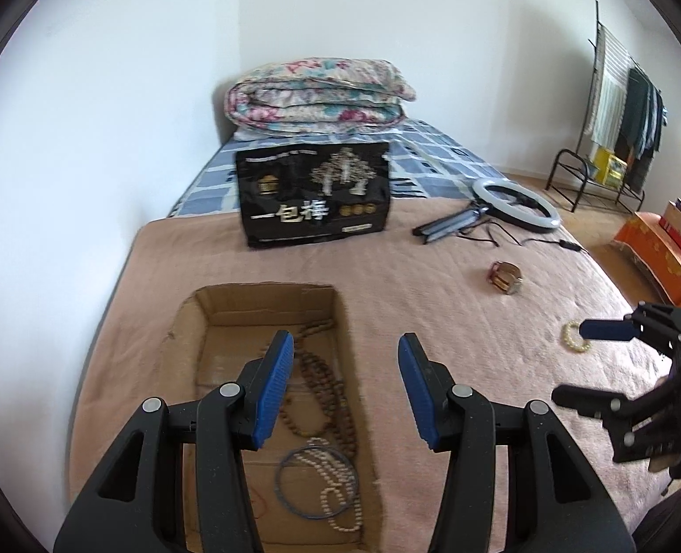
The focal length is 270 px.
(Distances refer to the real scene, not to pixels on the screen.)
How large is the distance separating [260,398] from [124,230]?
485 millimetres

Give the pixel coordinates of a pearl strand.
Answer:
(339, 485)

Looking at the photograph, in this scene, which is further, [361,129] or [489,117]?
[489,117]

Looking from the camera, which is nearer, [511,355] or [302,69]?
[511,355]

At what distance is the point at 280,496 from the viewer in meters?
0.171

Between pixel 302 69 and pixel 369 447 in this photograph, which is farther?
pixel 302 69

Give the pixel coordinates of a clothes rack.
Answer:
(625, 115)

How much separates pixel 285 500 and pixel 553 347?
0.366 meters

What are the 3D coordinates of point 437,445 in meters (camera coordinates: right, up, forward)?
(0.027, -0.048, 0.063)

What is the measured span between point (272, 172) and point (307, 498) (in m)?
0.385

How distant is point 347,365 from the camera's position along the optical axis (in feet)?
0.768

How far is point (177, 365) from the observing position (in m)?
0.220

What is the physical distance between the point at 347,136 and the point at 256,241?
73.6cm

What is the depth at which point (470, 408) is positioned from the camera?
0.218ft

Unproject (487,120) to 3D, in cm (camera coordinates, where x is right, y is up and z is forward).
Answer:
(96.9, 102.5, 138.9)

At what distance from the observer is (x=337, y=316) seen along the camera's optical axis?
0.277m

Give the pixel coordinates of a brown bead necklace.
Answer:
(325, 388)

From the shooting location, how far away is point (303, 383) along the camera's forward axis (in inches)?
10.03

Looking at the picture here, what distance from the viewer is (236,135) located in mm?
887

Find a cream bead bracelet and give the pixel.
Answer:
(572, 339)

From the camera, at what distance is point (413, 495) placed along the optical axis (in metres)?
0.176

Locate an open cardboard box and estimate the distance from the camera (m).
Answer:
(273, 300), 0.285 m

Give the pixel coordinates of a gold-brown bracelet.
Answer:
[506, 278]
